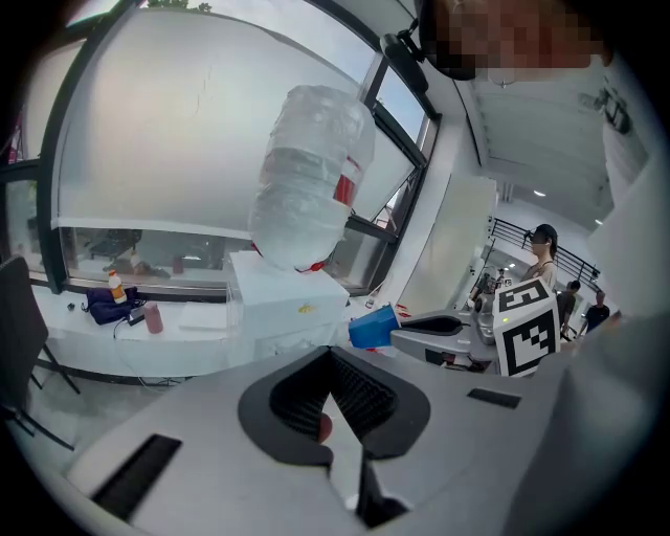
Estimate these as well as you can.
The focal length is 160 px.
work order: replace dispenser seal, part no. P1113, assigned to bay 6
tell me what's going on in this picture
a gripper is seen up close in a bright room with a big clear water jug by the window and a few people in the background.
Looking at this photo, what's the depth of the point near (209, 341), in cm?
57.2 centimetres.
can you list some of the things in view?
water jug, gripper, chair, windows, people
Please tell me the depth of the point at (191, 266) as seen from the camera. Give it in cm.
72.3 centimetres.
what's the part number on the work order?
the part number is P1113.
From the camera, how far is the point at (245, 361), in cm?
32.0 centimetres.
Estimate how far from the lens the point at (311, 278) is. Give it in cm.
43.4 centimetres.
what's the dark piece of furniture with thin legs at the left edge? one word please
chair
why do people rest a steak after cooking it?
so it keeps its juices
